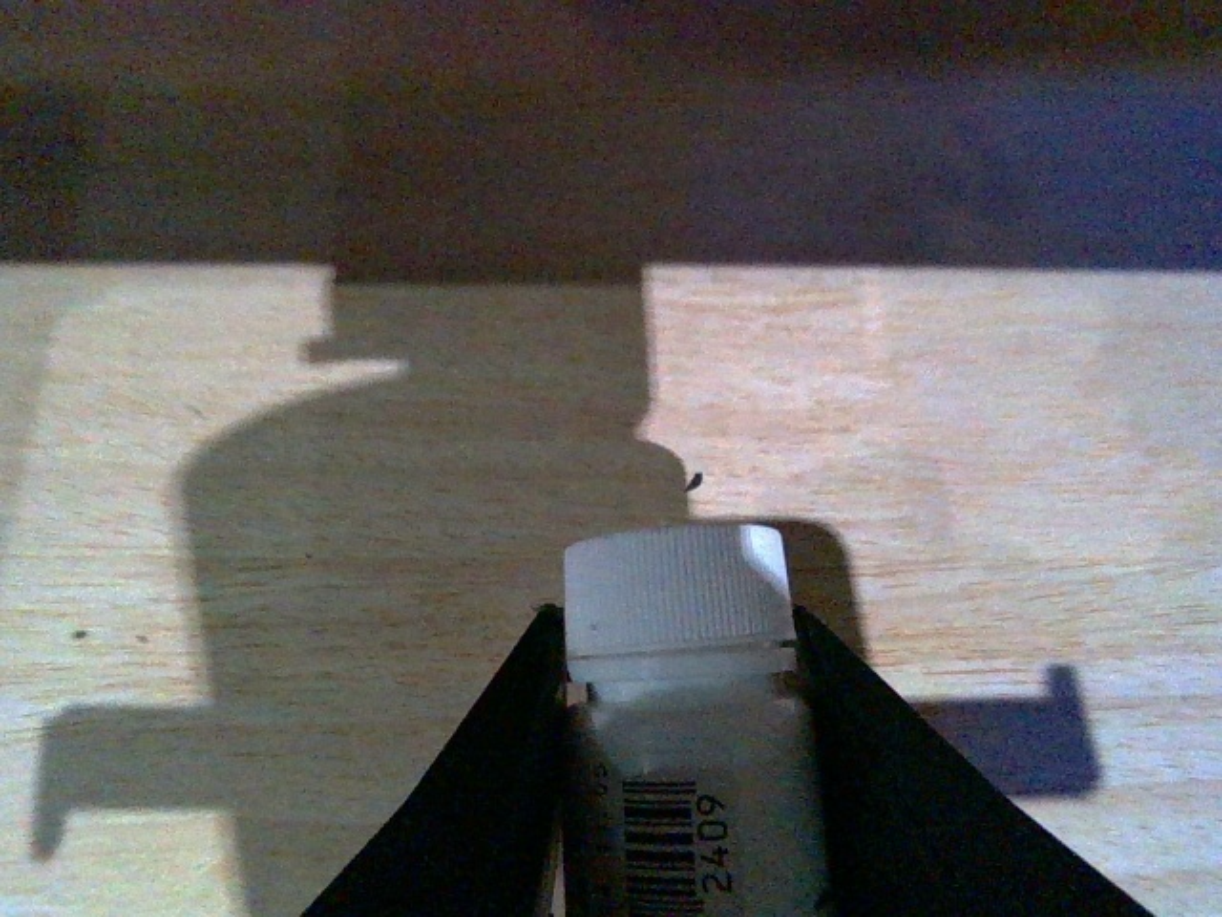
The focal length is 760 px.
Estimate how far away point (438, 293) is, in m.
0.15
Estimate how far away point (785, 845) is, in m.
0.07
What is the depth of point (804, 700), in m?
0.09
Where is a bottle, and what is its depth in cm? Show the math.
Position in the image: (690, 736)
Endpoints: (568, 721), (810, 721)
Size in pixels = 810 - 568 = 242 px
Actual size: about 2.6 cm
Depth = focal length * actual size / size in pixels = 760 * 2.6 / 242 = 8.2 cm
